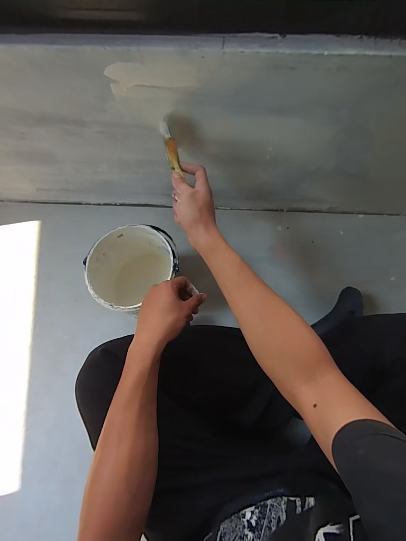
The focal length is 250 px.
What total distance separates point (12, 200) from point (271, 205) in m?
0.766

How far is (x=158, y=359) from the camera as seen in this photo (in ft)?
1.229

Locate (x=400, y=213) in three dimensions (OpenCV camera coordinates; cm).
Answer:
(58.6, -17.1, 73.5)

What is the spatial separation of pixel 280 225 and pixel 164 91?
18.15 inches

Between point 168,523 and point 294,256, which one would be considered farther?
point 294,256

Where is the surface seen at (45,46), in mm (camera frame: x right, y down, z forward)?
(-227, -324, 363)

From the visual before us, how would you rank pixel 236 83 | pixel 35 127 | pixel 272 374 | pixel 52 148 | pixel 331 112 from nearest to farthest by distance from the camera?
pixel 272 374 → pixel 236 83 → pixel 331 112 → pixel 35 127 → pixel 52 148

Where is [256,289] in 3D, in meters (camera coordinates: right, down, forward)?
(0.077, 0.027, 0.361)

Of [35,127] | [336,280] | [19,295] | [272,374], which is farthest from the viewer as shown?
[19,295]

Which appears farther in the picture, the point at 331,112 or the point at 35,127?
the point at 35,127

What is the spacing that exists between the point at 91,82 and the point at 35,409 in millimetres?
692

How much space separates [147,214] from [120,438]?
0.603m

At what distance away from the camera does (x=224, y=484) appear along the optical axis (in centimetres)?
48.9

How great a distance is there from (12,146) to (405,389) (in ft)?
2.992

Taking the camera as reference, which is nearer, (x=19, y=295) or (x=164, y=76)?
(x=164, y=76)

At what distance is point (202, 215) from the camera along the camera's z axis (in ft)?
1.252

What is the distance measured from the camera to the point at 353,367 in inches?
18.15

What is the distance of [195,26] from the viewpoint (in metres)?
0.541

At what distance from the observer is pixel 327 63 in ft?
1.209

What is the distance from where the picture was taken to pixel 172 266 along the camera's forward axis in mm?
511

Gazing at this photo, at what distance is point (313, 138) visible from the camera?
0.497 meters

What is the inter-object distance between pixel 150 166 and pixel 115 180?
11.8 cm

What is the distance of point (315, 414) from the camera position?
29.7 centimetres
